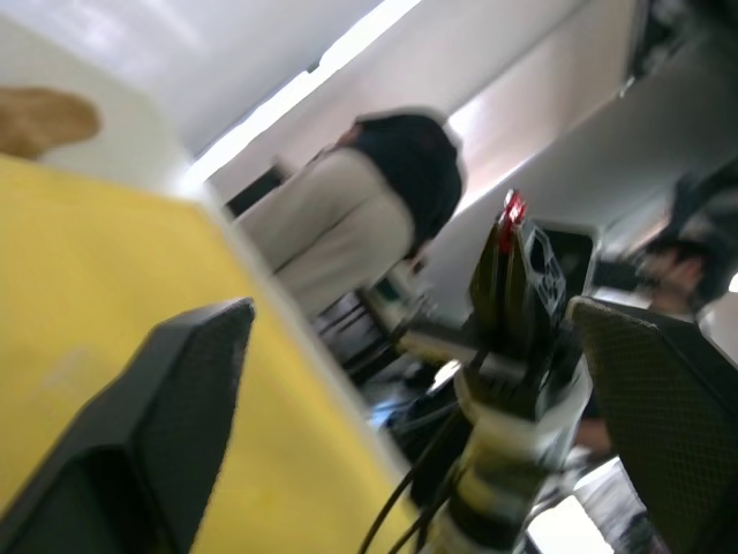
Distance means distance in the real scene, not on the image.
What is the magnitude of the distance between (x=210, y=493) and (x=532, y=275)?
14.0 centimetres

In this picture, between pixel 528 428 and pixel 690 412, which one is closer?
pixel 690 412

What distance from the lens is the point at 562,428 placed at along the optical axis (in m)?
0.23

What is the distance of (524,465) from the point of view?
26.2cm

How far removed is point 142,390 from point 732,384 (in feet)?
0.27

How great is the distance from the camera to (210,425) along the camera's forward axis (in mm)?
76

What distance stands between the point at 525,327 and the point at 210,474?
5.78 inches

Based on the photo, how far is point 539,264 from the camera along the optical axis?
18.2 cm

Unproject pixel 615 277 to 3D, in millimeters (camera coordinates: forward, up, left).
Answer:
(209, -1, -114)

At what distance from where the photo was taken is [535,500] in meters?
0.28

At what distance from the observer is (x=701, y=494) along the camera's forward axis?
0.06 metres

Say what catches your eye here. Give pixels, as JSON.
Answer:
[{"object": "person", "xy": [345, 224]}]

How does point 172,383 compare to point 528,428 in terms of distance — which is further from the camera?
point 528,428

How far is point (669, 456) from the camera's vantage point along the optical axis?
6.9cm

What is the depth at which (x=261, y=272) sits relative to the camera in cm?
75.7

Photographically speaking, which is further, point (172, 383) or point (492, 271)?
point (492, 271)

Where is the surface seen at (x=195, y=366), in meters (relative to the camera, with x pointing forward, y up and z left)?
(0.072, -0.014, 0.028)

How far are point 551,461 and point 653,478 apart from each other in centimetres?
21.1
